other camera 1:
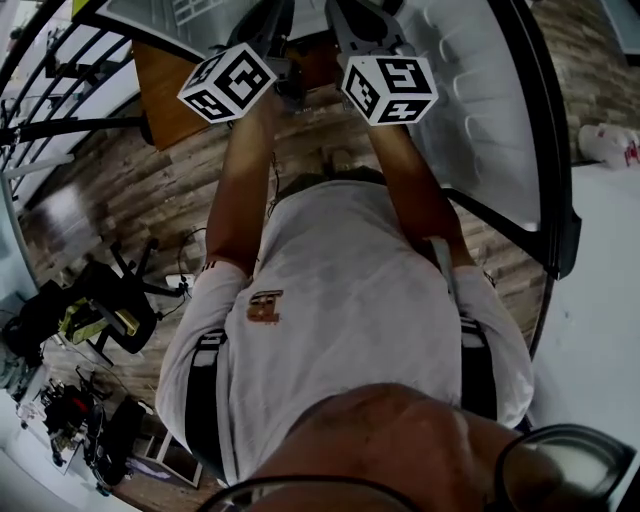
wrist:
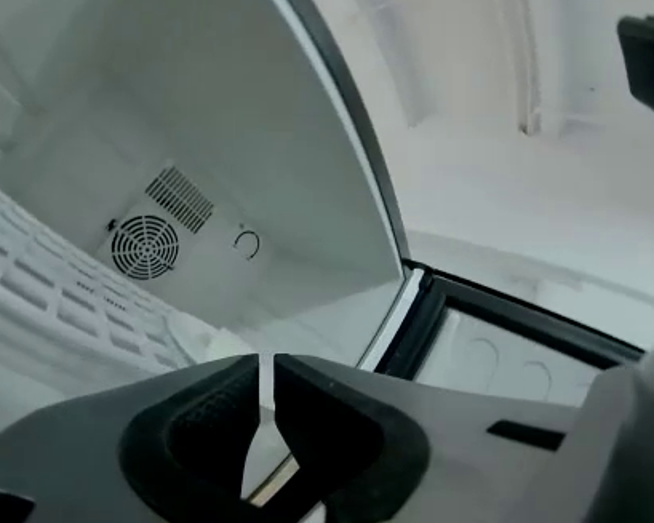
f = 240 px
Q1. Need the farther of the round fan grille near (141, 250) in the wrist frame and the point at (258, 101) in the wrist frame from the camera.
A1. the round fan grille near (141, 250) in the wrist frame

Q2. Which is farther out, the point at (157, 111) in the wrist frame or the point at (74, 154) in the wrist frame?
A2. the point at (157, 111) in the wrist frame

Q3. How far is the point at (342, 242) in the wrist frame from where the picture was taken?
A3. ~27.6 centimeters

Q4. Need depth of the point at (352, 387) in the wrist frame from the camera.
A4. ~7.6 centimeters

